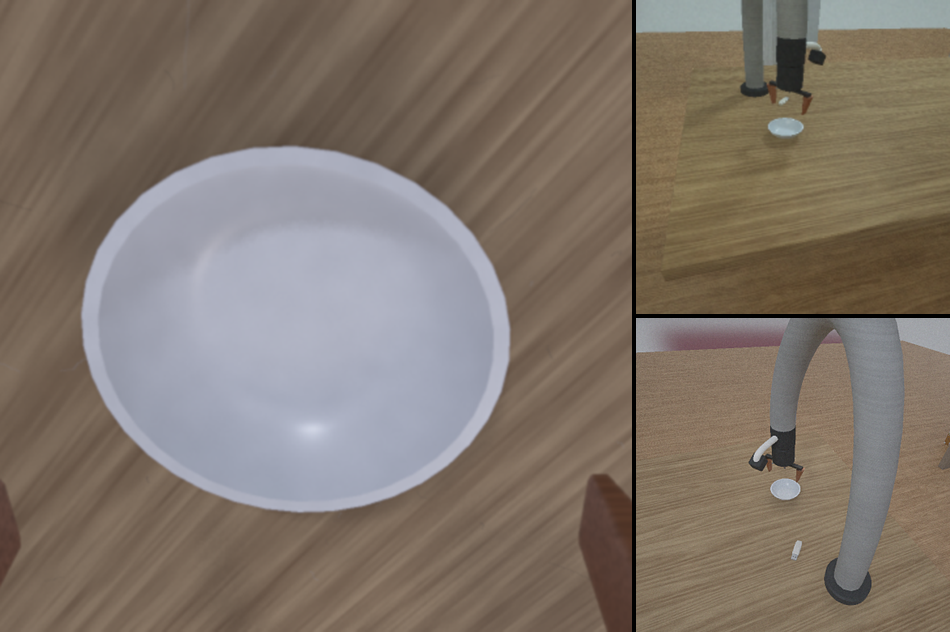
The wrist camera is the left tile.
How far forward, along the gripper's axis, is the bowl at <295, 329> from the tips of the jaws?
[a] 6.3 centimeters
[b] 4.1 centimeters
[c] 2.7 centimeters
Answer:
a
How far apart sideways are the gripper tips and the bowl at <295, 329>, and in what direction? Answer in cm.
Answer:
left: 0.6 centimeters
